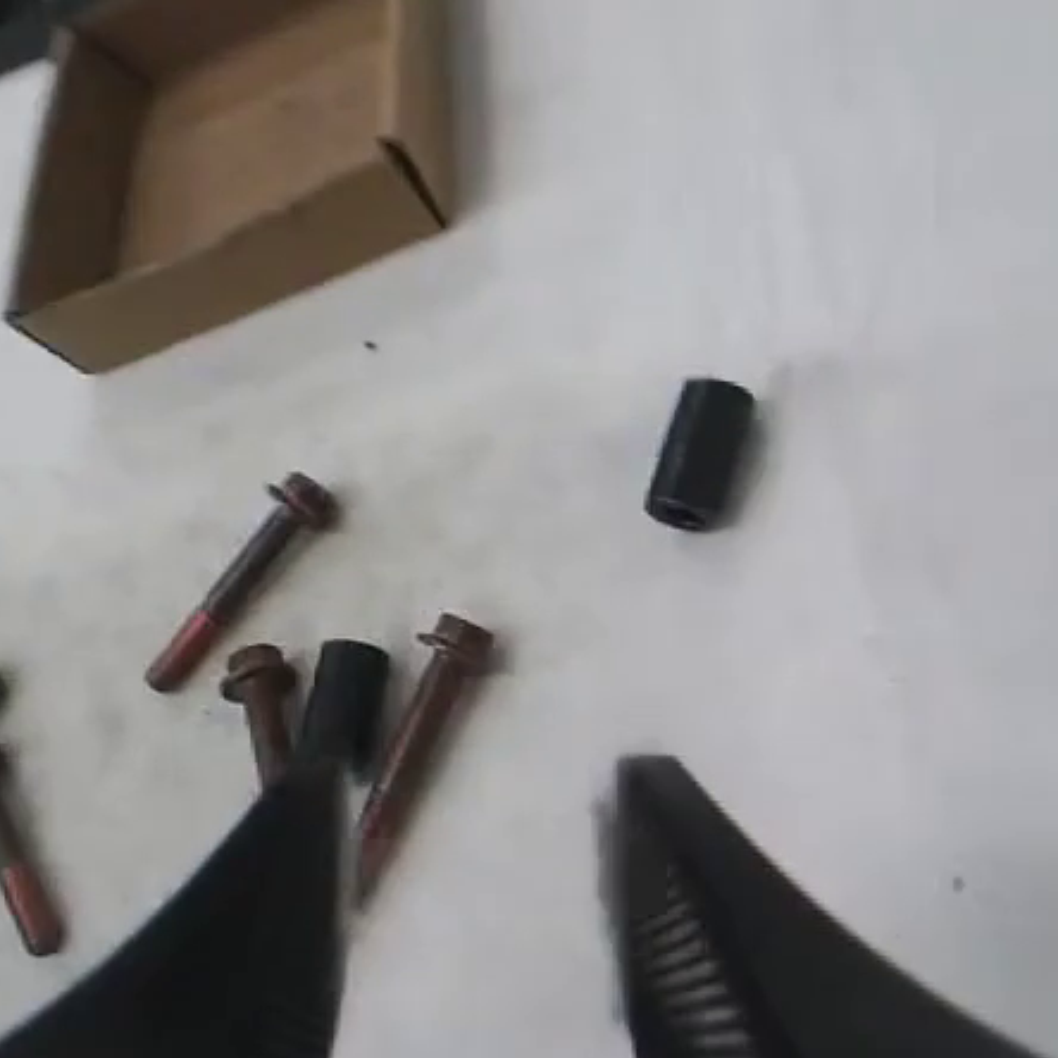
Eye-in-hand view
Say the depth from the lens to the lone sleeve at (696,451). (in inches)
It's roughly 10.6in from the lens.
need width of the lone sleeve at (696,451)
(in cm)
Something like 2.1cm.
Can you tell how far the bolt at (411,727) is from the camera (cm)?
It's 27.9cm away.
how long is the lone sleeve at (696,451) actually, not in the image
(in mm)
Somewhere around 36mm.
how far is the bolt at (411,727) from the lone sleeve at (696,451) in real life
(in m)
It comes to 0.094m.
